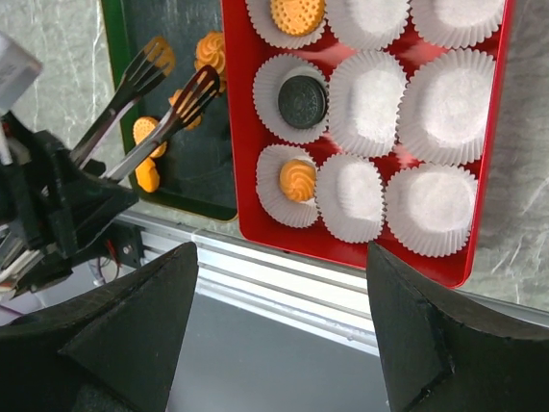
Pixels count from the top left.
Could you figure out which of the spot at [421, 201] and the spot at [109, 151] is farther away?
the spot at [109, 151]
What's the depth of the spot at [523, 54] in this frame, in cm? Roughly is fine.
approximately 25 centimeters
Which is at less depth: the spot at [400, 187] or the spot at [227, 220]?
the spot at [400, 187]
